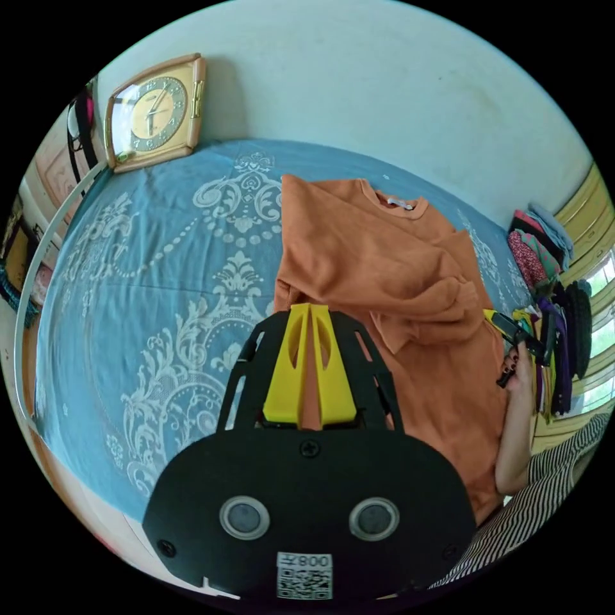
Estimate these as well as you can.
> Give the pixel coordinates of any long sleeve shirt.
(384, 269)
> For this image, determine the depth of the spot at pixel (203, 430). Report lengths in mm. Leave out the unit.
203
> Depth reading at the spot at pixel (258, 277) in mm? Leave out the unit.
297
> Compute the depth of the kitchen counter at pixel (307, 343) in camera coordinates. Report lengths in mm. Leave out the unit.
No kitchen counter visible.
